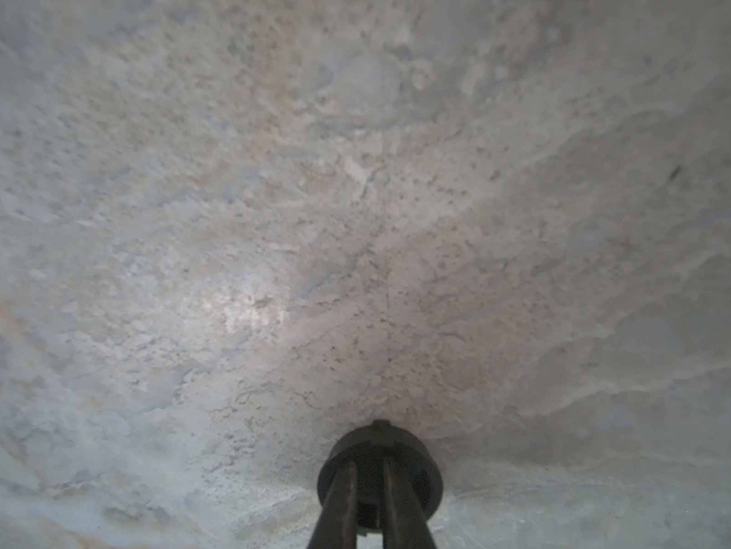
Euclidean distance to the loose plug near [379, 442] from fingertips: 12 mm
